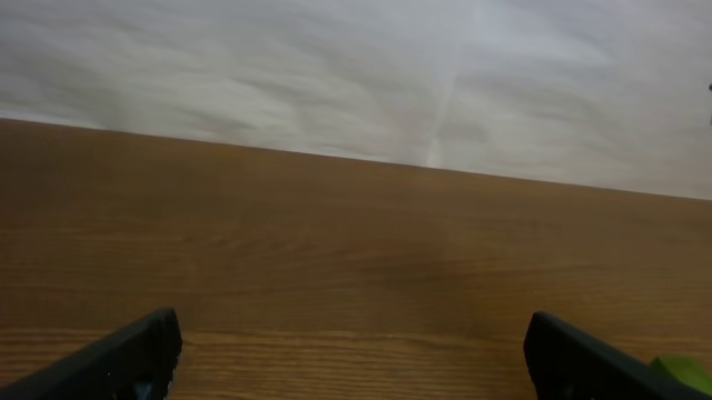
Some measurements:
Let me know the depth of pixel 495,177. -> 707 mm
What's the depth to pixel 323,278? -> 372 mm
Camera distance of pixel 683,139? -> 722 mm
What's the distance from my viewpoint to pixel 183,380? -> 256 mm
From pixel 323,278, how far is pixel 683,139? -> 811 mm
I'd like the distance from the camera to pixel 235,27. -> 525 mm
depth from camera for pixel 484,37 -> 574 mm
